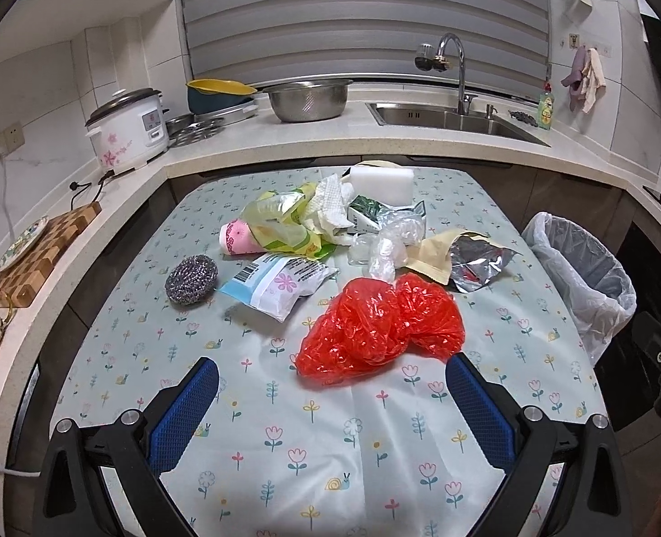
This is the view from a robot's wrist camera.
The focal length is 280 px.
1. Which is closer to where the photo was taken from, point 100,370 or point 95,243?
Point 100,370.
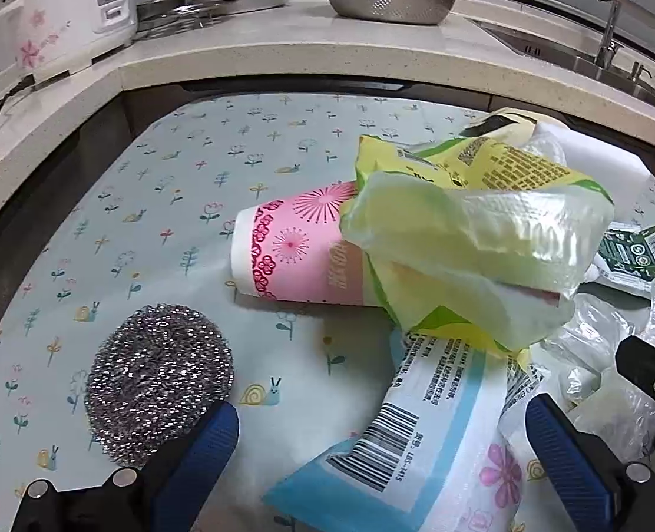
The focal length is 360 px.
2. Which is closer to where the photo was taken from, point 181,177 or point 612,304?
Point 612,304.
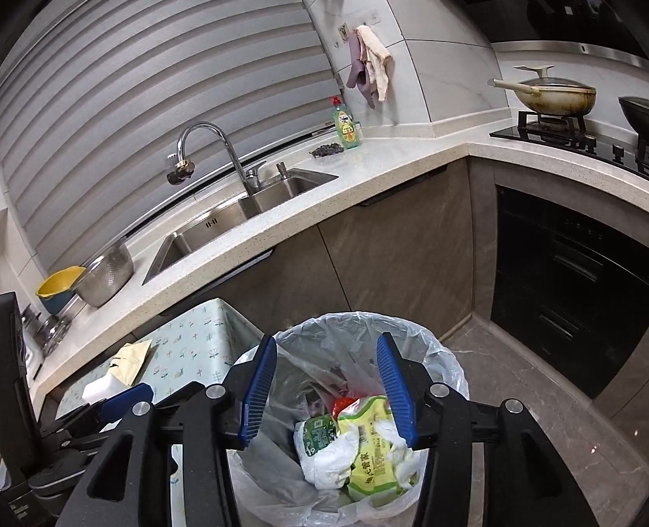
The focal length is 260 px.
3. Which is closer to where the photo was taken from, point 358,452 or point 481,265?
Point 358,452.
